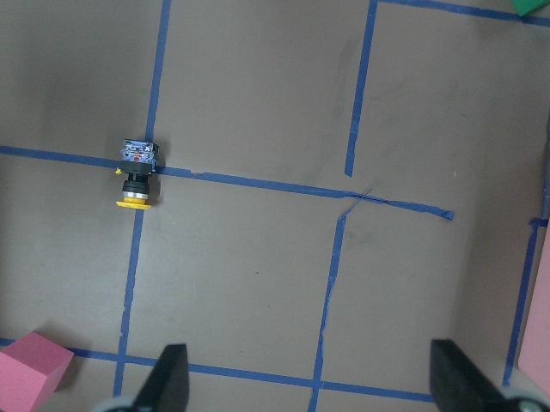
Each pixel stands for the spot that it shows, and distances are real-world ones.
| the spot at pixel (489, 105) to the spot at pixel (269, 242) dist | 12.3 inches |
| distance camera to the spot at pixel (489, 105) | 18.8 inches |
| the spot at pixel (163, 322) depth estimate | 19.4 inches |
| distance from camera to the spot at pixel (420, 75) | 18.7 inches |
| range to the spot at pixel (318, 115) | 18.8 inches |
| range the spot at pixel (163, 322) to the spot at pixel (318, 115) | 12.4 inches |
